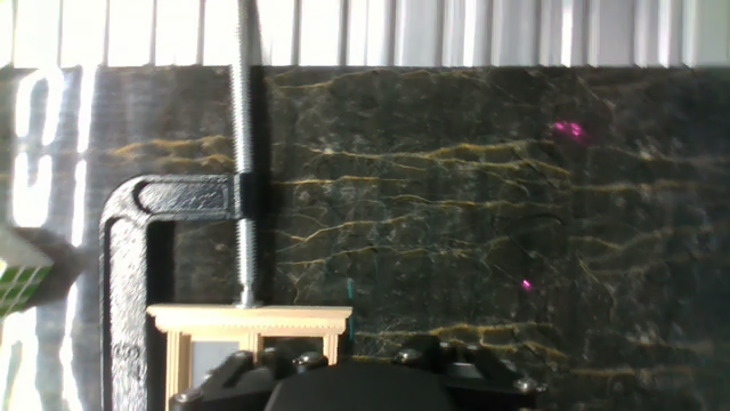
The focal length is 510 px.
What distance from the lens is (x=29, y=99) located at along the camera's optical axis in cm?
43.4

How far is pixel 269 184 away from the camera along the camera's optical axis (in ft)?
1.405

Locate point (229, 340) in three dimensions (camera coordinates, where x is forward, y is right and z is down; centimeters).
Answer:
(42.3, -11.3, 11.4)

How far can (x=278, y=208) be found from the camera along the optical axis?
42.8cm

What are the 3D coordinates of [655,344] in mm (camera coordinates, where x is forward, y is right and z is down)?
(419, 232, 116)

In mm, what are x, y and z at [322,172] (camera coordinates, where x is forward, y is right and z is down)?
(428, -38, -23)

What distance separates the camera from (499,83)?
0.427 metres

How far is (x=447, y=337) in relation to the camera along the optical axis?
0.423 meters

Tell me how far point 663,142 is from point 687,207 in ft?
0.185

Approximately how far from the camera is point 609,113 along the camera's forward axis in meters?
0.425

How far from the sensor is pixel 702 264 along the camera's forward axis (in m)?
0.420

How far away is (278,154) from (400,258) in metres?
0.133

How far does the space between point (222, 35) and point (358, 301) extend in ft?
0.817

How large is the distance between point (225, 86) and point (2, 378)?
30.8 centimetres

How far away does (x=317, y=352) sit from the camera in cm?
42.6

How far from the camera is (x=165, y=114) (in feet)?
1.413

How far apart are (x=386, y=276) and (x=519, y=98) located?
18.4 cm

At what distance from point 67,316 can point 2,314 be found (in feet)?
0.150
